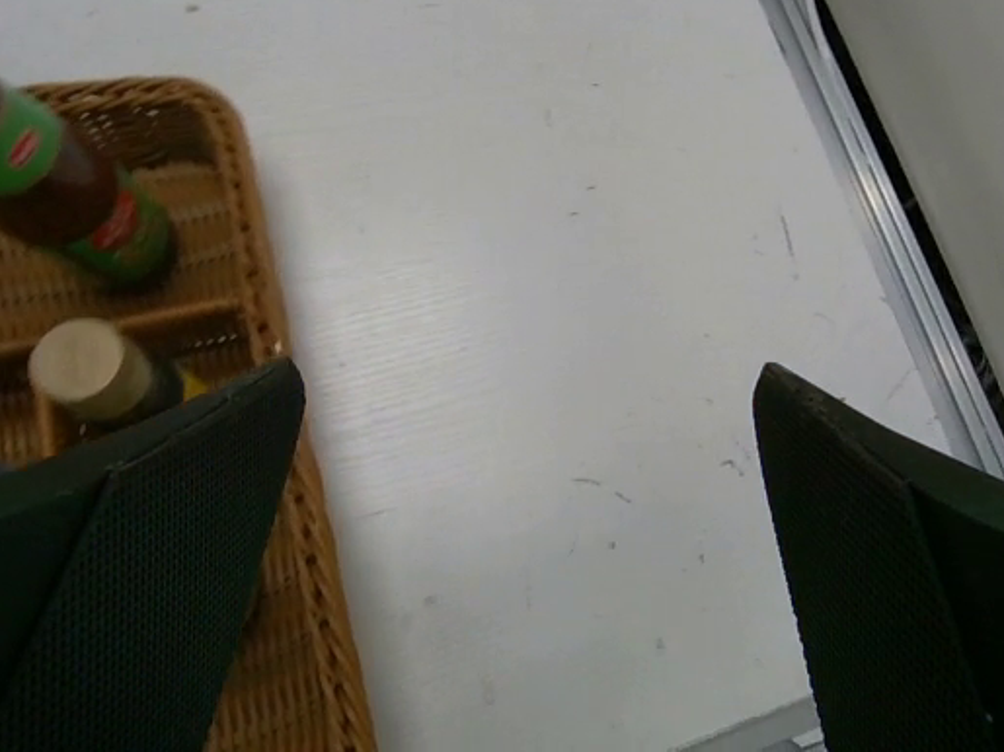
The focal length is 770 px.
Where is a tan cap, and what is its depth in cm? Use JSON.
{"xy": [86, 367], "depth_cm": 24.2}
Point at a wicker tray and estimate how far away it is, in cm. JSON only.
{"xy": [295, 694], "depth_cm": 35.5}
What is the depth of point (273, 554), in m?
0.37
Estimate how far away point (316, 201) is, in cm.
44.2
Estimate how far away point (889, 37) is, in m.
0.57
